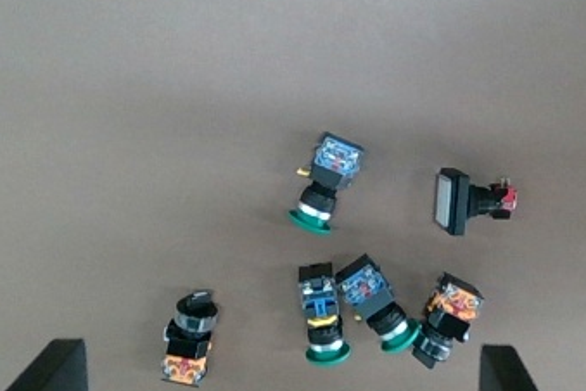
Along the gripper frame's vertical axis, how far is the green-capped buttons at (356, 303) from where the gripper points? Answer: 13.9 cm down.
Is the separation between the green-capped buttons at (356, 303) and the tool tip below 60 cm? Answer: Yes.
